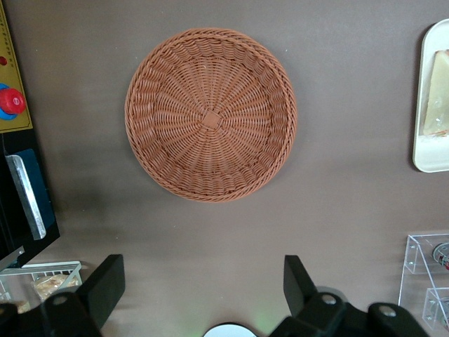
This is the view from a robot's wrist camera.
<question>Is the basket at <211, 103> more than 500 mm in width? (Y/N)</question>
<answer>N</answer>
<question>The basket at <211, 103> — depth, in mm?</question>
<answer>It's about 495 mm away.</answer>
